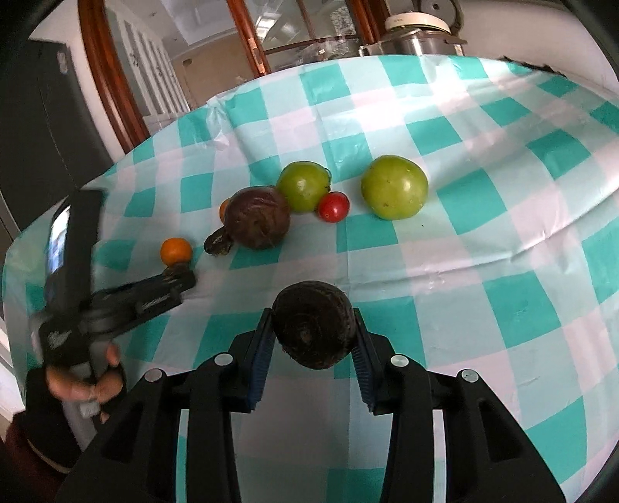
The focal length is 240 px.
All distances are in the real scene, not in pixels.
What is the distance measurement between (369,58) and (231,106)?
0.203 metres

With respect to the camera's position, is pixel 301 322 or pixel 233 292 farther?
pixel 233 292

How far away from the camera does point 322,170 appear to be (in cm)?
24.7

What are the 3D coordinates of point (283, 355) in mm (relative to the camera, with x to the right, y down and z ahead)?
(-19, 68, 154)

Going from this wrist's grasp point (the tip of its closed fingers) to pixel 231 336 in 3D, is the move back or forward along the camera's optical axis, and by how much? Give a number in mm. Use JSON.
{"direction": "forward", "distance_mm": 49}

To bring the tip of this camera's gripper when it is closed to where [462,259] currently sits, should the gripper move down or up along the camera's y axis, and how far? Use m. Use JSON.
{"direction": "up", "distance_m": 0.034}

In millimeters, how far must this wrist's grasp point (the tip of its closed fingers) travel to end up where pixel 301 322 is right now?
28

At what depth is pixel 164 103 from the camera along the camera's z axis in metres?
1.528

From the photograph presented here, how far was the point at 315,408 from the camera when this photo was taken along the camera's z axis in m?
0.121

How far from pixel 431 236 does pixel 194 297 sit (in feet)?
0.790

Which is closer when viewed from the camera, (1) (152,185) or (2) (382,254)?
(2) (382,254)

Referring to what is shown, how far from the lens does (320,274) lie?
201 millimetres

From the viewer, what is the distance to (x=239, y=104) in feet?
0.896

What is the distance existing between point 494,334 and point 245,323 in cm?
18.6

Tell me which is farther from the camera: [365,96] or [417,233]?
[365,96]

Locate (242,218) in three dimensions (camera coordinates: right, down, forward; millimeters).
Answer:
(-63, -35, 213)

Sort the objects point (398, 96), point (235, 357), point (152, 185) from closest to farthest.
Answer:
point (235, 357)
point (398, 96)
point (152, 185)

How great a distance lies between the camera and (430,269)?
0.560 feet

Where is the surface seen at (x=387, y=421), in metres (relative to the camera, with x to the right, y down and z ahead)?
(0.043, 0.091, 0.104)

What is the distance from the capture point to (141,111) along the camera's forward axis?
105.6cm

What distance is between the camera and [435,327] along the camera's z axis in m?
0.136

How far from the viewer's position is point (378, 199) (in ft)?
0.666

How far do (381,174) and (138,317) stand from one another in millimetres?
224

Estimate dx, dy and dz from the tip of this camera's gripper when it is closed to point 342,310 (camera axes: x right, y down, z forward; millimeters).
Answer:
(12, -13, -28)

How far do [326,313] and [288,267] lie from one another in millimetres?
122

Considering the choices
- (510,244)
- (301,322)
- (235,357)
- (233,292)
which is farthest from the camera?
(233,292)

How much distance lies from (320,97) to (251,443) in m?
0.361
